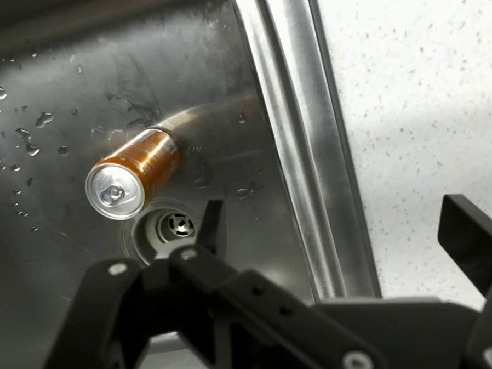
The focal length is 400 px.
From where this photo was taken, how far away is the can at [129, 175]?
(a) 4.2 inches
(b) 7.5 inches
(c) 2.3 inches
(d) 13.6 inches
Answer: (d)
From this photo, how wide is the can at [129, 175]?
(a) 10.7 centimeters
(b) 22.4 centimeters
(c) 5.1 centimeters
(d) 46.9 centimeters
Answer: (c)
